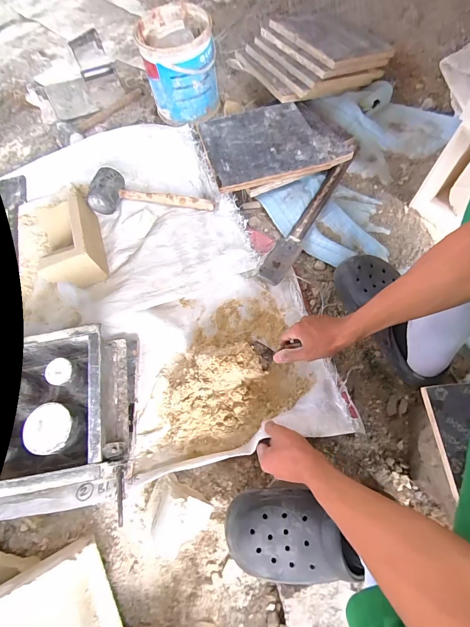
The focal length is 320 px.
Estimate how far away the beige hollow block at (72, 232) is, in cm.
68.7
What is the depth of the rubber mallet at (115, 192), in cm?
74.1
